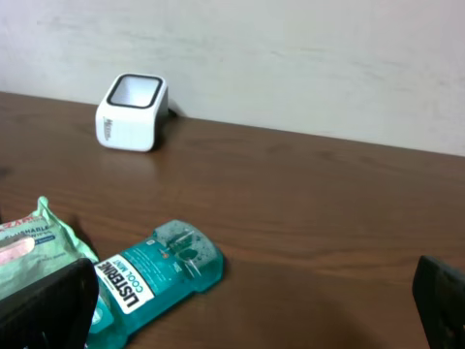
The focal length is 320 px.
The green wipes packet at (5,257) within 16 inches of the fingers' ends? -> Yes
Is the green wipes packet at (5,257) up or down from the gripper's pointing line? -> Down
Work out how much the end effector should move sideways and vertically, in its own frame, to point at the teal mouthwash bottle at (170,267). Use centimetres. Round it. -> Left by 7 centimetres; down by 11 centimetres
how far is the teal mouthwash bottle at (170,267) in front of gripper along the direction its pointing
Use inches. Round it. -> 5 inches
